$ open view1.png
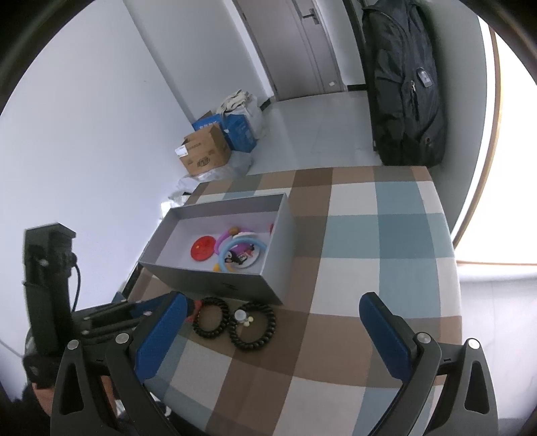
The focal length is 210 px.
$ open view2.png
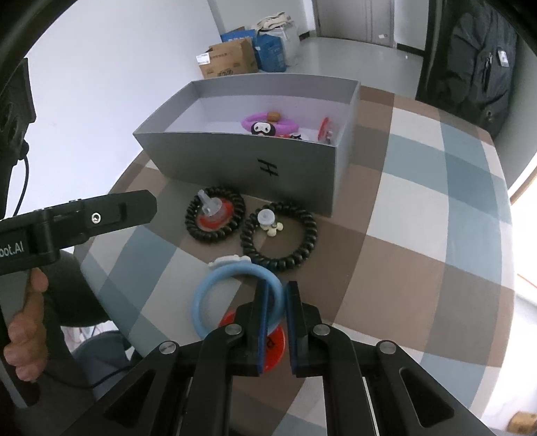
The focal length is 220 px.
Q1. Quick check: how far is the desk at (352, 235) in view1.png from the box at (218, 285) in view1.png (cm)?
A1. 15.3 cm

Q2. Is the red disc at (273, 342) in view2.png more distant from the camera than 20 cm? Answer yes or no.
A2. no

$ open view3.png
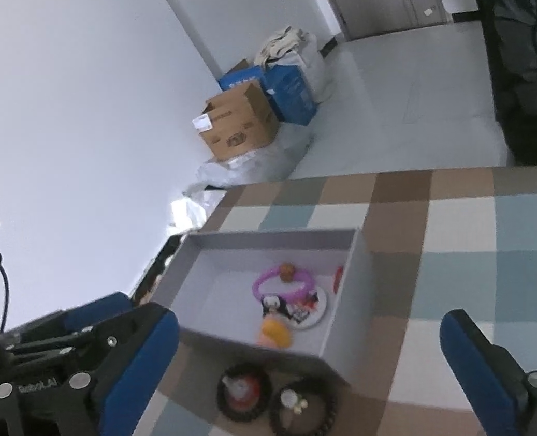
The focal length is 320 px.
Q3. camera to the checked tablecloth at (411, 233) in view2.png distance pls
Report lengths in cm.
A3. 12.6 cm

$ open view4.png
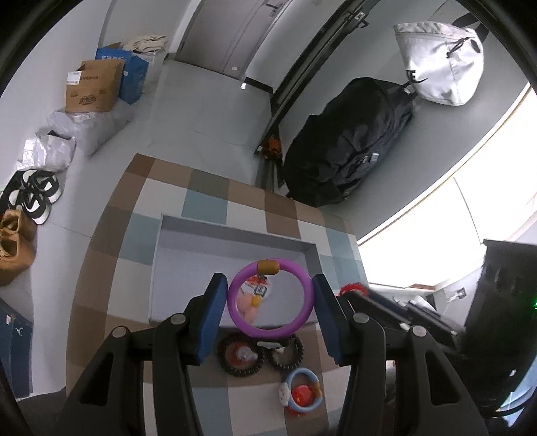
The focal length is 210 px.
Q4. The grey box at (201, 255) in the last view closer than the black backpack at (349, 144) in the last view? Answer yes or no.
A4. yes

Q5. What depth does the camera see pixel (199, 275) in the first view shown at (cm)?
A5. 18.6 cm

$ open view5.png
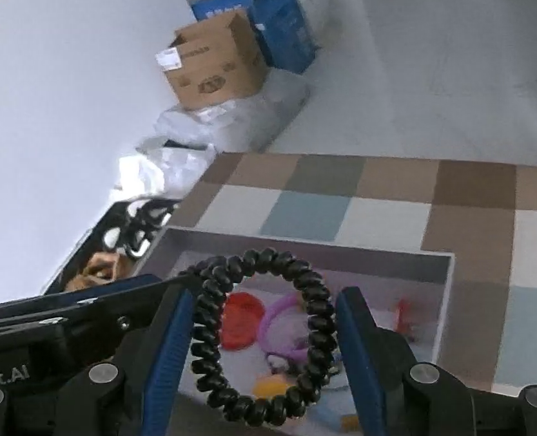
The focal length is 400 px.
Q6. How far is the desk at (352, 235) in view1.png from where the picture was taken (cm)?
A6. 22.1 cm

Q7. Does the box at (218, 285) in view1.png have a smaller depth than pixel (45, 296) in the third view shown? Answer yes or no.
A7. yes

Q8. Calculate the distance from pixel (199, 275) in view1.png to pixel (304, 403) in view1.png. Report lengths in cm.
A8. 15.1 cm

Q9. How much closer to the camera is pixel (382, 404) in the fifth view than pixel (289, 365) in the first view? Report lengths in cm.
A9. 8.3 cm

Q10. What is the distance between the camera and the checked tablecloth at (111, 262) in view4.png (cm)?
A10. 17.1 cm

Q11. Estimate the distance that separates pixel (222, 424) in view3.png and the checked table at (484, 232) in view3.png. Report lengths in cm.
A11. 26.5 cm

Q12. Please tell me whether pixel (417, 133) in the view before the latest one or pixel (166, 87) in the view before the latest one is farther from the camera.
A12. pixel (166, 87) in the view before the latest one

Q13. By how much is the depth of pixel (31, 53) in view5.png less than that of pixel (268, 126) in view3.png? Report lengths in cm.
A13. 37.4 cm

